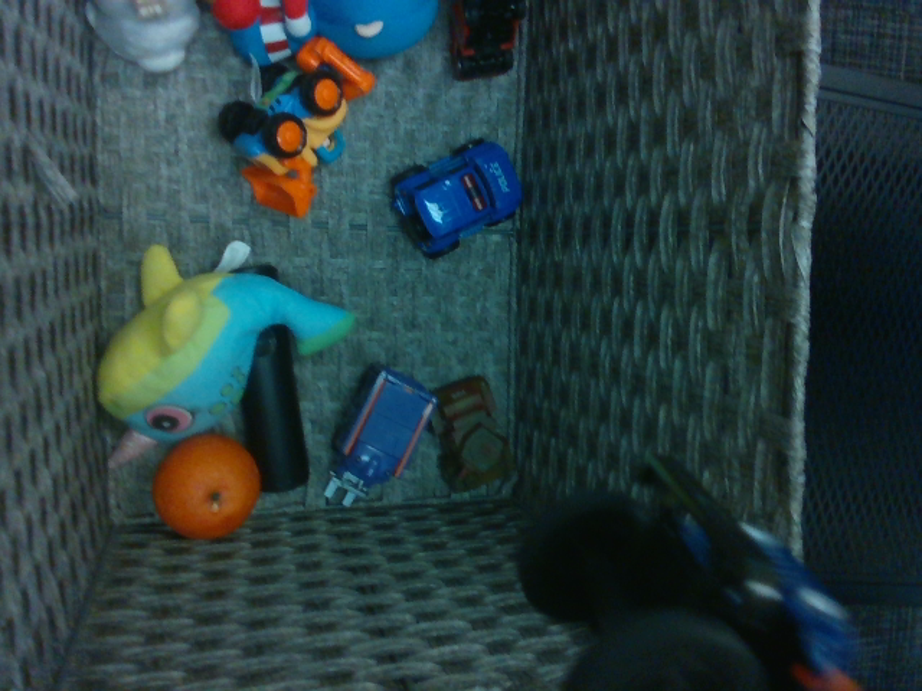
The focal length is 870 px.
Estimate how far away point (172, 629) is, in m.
0.472
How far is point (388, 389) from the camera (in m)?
0.608
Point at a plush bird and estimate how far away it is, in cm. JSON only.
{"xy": [189, 354], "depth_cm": 53.8}
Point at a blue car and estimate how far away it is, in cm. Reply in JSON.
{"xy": [454, 195], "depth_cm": 60.0}
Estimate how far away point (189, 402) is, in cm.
55.5
